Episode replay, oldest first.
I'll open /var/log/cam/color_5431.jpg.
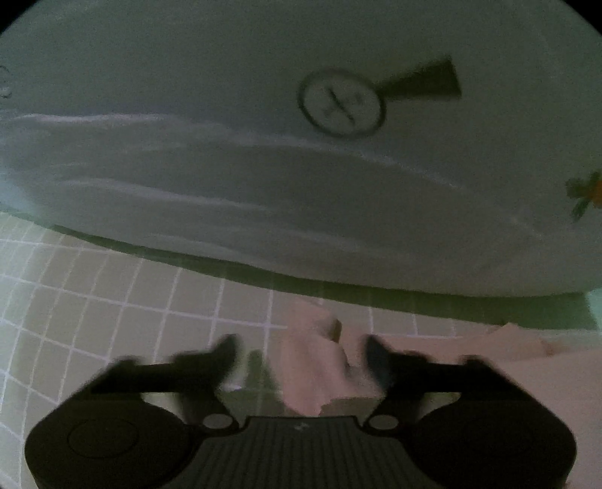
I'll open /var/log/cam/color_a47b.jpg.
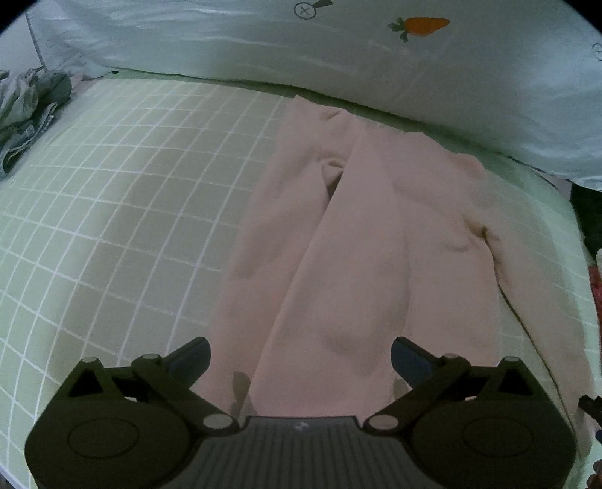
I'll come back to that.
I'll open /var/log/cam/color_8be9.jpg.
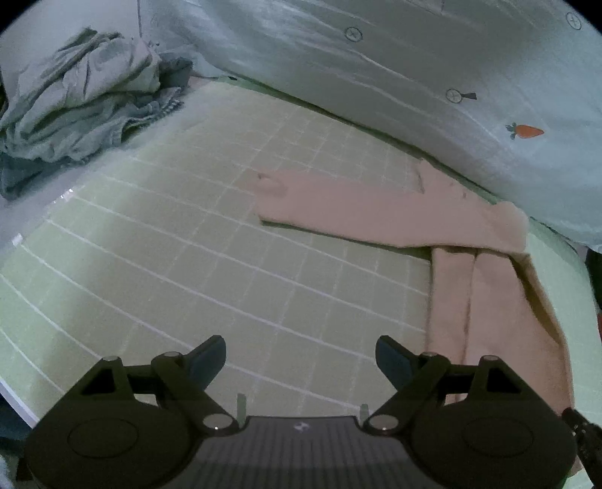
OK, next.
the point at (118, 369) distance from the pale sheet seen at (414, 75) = 49 cm.
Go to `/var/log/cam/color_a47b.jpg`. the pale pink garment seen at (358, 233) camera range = 25 cm.
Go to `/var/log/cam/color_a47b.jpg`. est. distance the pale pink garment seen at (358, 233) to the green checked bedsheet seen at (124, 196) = 24 cm.
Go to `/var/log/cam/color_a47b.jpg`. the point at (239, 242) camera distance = 23 cm.
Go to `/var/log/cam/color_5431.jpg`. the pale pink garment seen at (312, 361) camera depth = 20 cm.
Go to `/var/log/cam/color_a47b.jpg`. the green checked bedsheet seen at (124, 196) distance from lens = 25 cm.
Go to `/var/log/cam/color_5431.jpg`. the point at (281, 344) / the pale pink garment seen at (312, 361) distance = 3 cm.
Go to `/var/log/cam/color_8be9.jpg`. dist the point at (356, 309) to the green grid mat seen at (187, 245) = 17 cm.
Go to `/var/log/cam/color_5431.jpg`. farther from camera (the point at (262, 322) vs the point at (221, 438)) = The point at (262, 322).
